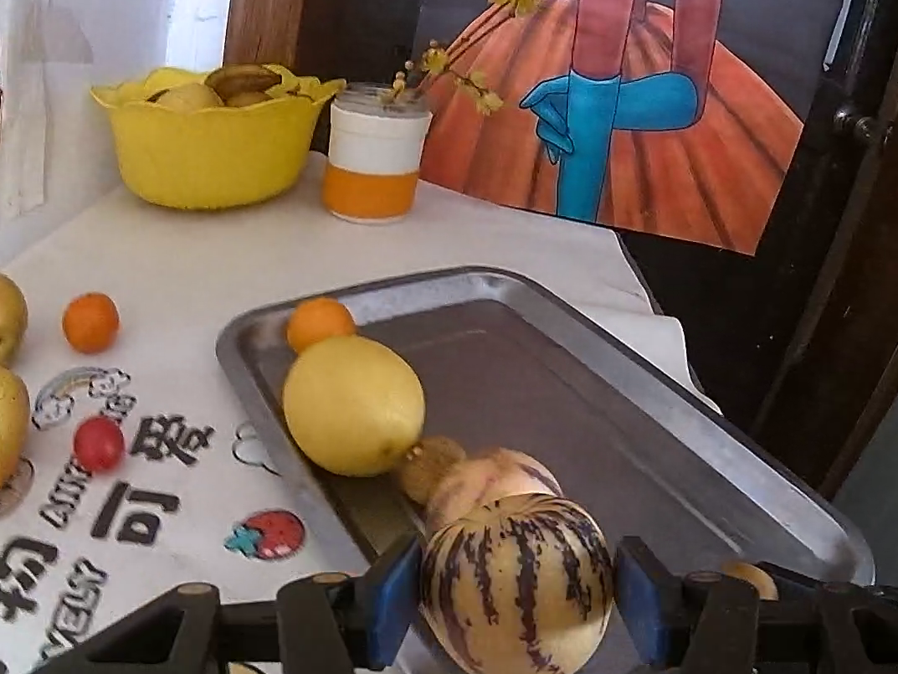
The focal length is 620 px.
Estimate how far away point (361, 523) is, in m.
0.231
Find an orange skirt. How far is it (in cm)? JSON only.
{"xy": [705, 182], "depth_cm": 87.2}
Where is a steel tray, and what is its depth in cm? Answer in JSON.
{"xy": [514, 367], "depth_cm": 34.2}
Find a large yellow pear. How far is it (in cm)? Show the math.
Position in the image: (351, 393)
Edge pixels: (302, 354), (403, 455)
Size in pixels = √((403 - 302)² + (455 - 354)²) = 143 px
Real size ≈ 5.7 cm
Depth = focal length × real size / size in pixels = 620 × 5.7 / 143 = 24.7 cm
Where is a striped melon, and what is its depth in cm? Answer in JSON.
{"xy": [519, 578], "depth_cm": 13.1}
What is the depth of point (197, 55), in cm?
49.8
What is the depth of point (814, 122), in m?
0.825
